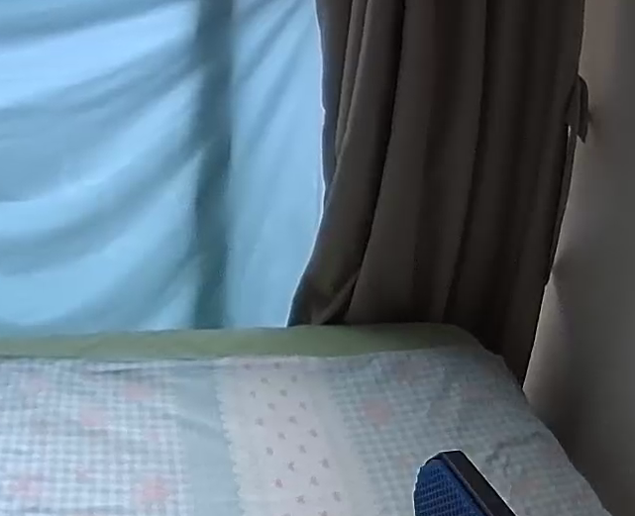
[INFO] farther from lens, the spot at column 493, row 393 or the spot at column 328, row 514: The spot at column 493, row 393
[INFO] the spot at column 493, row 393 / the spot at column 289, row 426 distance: 358mm
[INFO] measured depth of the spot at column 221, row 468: 762mm
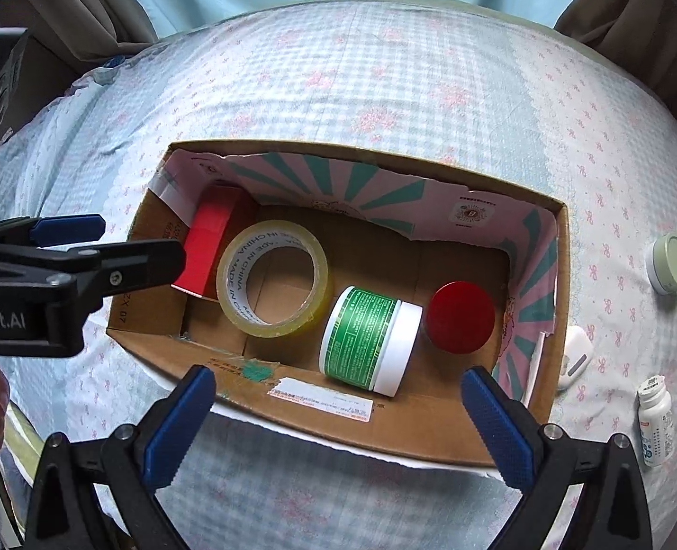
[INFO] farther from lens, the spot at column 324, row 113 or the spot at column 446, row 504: The spot at column 324, row 113
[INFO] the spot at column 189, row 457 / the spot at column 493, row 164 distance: 430mm
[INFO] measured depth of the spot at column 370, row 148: 274mm
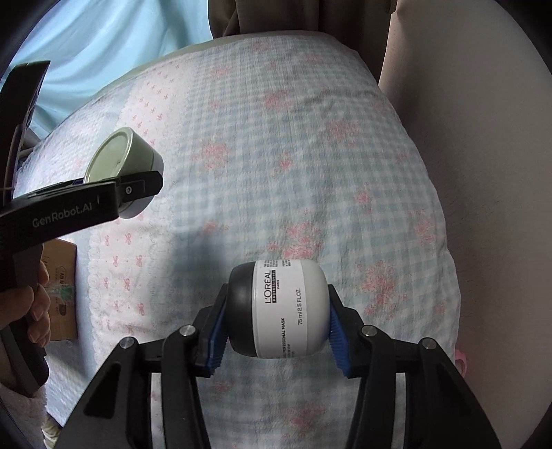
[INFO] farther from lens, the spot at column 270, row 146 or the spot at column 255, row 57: The spot at column 255, row 57
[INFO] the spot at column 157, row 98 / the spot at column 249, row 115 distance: 218mm
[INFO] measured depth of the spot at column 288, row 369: 179mm
